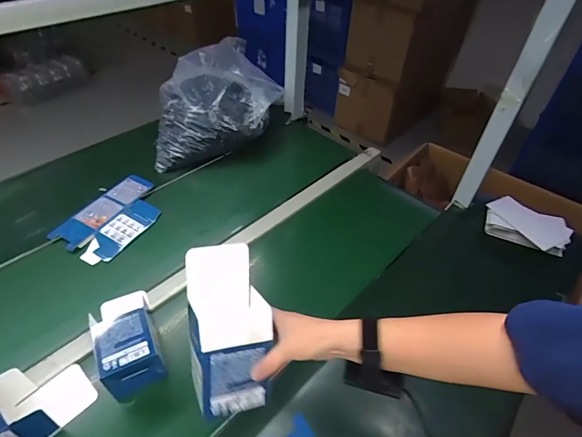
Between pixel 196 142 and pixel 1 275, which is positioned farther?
pixel 196 142

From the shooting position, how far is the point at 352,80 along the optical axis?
6.853 ft

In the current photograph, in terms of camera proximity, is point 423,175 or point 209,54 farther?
point 423,175

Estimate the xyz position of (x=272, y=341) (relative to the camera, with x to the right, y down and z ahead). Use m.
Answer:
(-0.022, 0.143, 0.425)

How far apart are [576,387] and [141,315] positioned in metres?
0.543

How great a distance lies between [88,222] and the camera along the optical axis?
30.92 inches

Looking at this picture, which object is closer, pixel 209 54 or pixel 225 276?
pixel 225 276

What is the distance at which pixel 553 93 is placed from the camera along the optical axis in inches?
62.73

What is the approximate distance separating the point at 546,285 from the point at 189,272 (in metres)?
0.765

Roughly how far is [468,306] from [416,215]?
237 mm

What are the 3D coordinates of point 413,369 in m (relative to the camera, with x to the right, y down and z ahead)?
(0.136, 0.169, 0.405)

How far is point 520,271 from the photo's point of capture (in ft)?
2.612

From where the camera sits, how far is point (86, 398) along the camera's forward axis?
1.827ft

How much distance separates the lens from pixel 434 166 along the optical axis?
140.8 centimetres

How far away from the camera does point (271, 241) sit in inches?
33.77

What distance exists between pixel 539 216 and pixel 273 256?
60.7cm

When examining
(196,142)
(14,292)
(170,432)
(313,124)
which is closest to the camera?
(170,432)

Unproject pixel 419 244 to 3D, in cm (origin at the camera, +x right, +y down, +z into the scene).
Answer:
(29.4, 6.0, 83.2)

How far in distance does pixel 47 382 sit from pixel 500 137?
93.9cm

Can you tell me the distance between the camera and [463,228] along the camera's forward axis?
84.2 centimetres

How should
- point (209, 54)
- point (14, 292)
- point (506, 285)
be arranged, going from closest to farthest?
point (14, 292), point (506, 285), point (209, 54)

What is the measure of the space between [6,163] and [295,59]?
7.564 feet

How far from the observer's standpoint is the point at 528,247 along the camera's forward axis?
2.632ft
